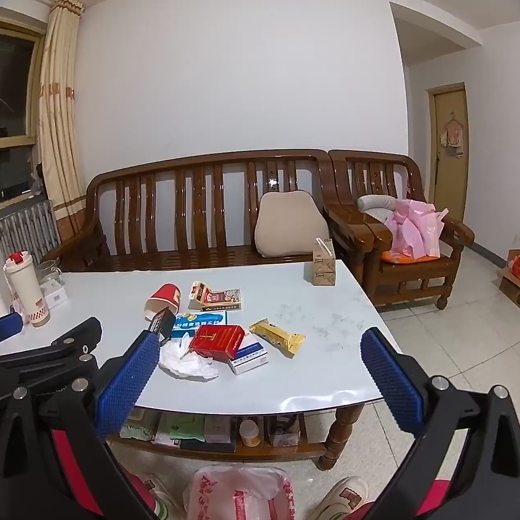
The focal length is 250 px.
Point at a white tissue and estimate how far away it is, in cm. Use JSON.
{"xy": [184, 363], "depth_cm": 36.1}
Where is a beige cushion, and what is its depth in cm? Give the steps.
Location: (290, 221)
Opposite edges: (255, 225), (325, 221)
Size in the image = √((325 − 255)² + (225 − 221)²) = 70 px
True size ≈ 39.0 cm
Distance = focal length × true size / size in the image = 250 × 39.0 / 70 = 139.3 cm
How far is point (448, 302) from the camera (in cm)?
130.6
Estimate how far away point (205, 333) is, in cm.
42.2
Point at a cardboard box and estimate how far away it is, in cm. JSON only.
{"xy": [322, 253], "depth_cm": 60.1}
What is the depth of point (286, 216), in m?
1.375
